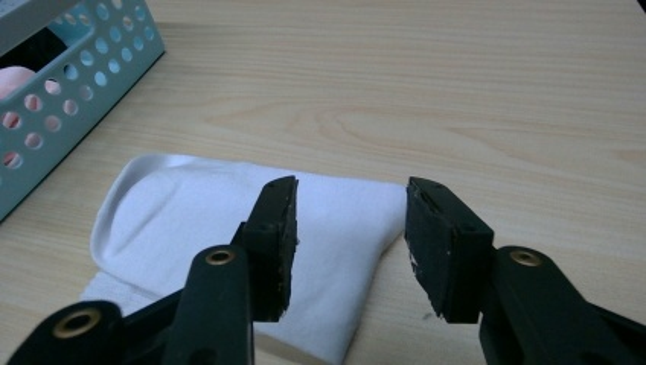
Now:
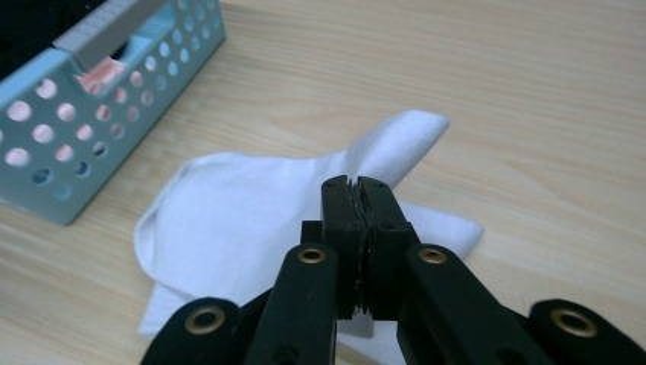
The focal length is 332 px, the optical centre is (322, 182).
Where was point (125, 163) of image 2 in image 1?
[51, 176]
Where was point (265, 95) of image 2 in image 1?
[201, 96]
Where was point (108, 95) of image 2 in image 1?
[15, 101]
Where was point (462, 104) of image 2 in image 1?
[401, 81]
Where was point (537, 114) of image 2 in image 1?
[479, 81]
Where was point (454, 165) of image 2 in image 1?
[394, 138]
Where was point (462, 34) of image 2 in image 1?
[400, 20]
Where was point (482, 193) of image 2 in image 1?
[424, 162]
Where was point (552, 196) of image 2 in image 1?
[499, 156]
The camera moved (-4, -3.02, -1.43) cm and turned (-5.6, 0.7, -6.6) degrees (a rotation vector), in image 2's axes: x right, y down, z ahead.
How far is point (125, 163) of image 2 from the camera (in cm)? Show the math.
Same point in image 1: (51, 176)
Lens distortion: small
Corrected for the turn = (51, 176) rotated by (5.6, -0.7, 6.6) degrees = (45, 111)
Shift in x = 45 - 125 = -80 px
Pixels from centre = 45 - 322 = -277 px
Depth = (focal length × move right - pixels from centre × move ahead) / shift = (332 × (-4) - (-277) × (-1.43)) / (-80) = (-1328 - 396.11) / (-80) = -1724.11 / (-80) = 21.6 cm
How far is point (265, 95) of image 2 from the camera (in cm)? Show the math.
Same point in image 1: (201, 96)
Lens distortion: small
Corrected for the turn = (201, 96) rotated by (5.6, -0.7, 6.6) degrees = (205, 46)
Shift in x = 205 - 265 = -60 px
Pixels from centre = 205 - 322 = -117 px
Depth = (focal length × move right - pixels from centre × move ahead) / shift = (332 × (-4) - (-117) × (-1.43)) / (-60) = (-1328 - 167.31) / (-60) = -1495.31 / (-60) = 24.9 cm
